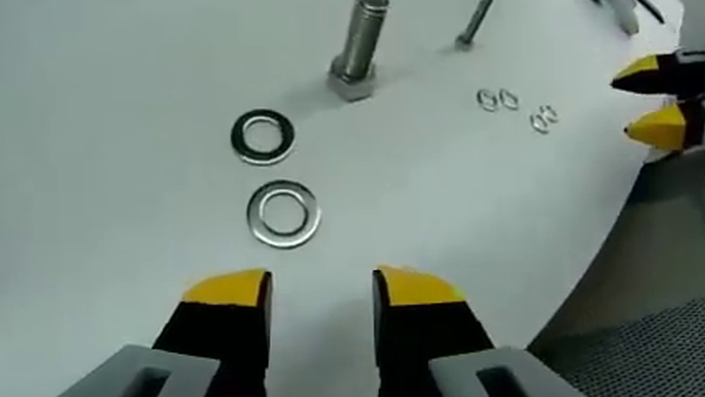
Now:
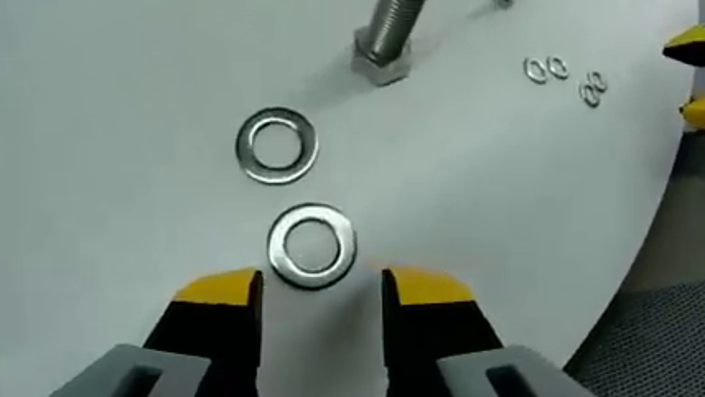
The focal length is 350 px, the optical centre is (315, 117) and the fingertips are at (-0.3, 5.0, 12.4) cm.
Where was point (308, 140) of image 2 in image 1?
[288, 135]
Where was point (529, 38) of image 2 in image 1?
[485, 74]
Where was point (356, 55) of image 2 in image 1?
[331, 75]
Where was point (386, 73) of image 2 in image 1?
[353, 90]
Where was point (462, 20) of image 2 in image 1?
[427, 54]
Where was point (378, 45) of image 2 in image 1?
[348, 68]
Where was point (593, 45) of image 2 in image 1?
[549, 84]
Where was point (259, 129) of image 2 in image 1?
[249, 124]
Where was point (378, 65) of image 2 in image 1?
[347, 83]
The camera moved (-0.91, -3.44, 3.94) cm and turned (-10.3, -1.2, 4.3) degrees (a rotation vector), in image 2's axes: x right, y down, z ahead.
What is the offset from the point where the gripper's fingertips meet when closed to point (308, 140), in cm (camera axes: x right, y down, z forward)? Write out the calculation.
Match in image 1: (288, 135)
Lens distortion: small
With the camera's turn undone = (288, 135) rotated by (10.3, 1.2, -4.3) degrees = (294, 74)
Disparity in y = 74 - 140 = -66 px
Pixels from centre = 74 - 117 = -43 px
Depth = (focal length * move down - pixels from centre * move ahead) / disparity = (350 * (-3.44) - (-43) * 3.94) / (-66) = (-1204 - (-169.42)) / (-66) = -1034.58 / (-66) = 15.7 cm
Right of the camera = (x - centre x) * depth / focal length = (308 - 315) * 15.7 / 350 = -0.3 cm
Down from the camera = (y - centre y) * depth / focal length = (140 - 117) * 15.7 / 350 = 1.0 cm
Offset = (right, down, depth) - fingertips = (-0.3, 1.0, 15.7) - (-0.3, 5.0, 12.4) = (0.0, -4.0, 3.3) cm
If I closed now, would that point be between the fingertips? no
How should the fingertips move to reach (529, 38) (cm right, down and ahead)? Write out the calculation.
Match in image 1: (485, 74)
Lens distortion: too large to triangulate
Depth ~ 20.1 cm
Right of the camera ~ 14.5 cm
Down from the camera ~ -5.3 cm
Offset = (right, down, depth) - fingertips = (14.5, -5.3, 20.1) - (-0.3, 5.0, 12.4) = (14.8, -10.3, 7.7) cm
If I closed now, would that point be between the fingertips? no
